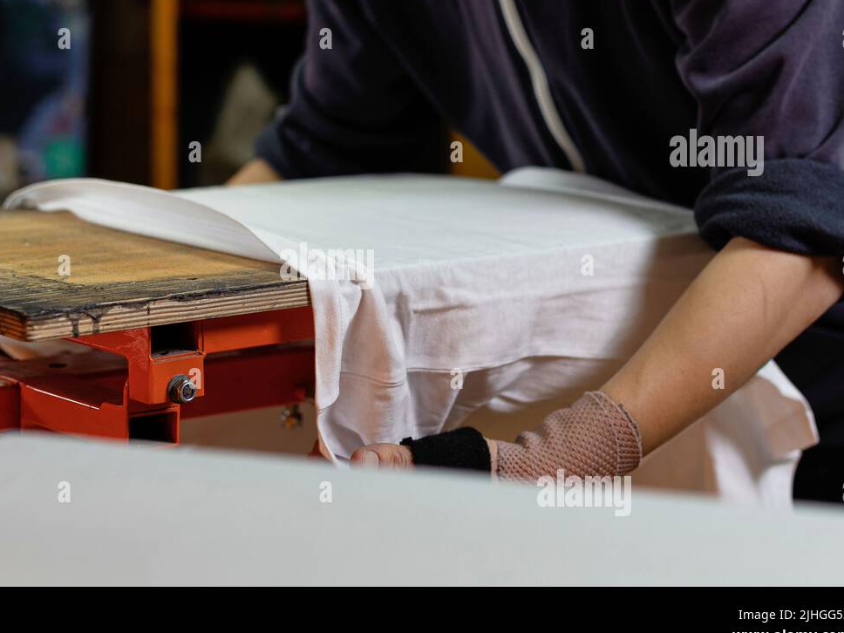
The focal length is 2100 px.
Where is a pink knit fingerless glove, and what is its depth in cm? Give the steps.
Pixel: (572, 444)
Endpoints: (492, 461), (636, 429)
Span in the image = √((636 - 492)² + (461 - 429)²) = 148 px
Real span ≈ 10.5 cm
Distance from the camera = focal length · real span / span in the image = 2100 · 10.5 / 148 = 149.0 cm
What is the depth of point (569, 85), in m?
1.762
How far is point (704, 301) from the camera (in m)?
1.517
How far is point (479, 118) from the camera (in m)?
1.893
